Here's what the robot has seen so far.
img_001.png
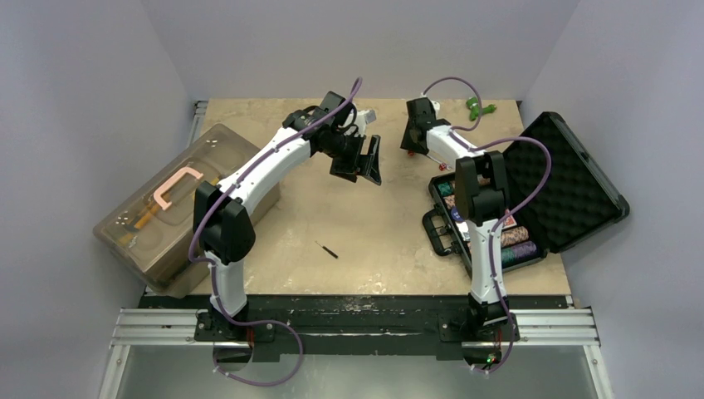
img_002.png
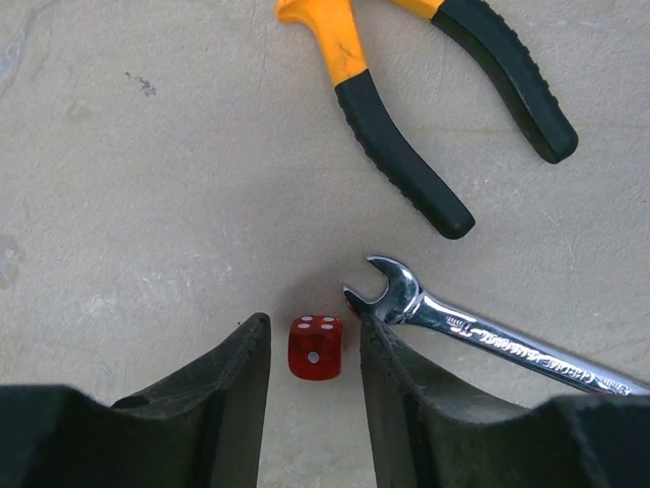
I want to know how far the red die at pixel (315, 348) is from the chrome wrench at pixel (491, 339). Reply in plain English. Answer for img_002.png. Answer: 6.1 cm or so.
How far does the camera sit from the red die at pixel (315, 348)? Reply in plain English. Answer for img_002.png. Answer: Looks like 14.8 cm.
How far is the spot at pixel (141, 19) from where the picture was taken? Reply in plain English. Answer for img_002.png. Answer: It's roughly 14.8 cm from the lens.
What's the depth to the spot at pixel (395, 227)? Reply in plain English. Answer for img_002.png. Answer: Maybe 15.1 cm.
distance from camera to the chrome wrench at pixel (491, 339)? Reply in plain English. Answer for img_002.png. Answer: Roughly 15.2 cm from the viewpoint.
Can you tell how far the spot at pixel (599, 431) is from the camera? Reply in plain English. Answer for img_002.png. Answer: I'd estimate 3.2 cm.
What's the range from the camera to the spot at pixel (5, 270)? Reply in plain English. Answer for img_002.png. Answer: The depth is 16.7 cm.
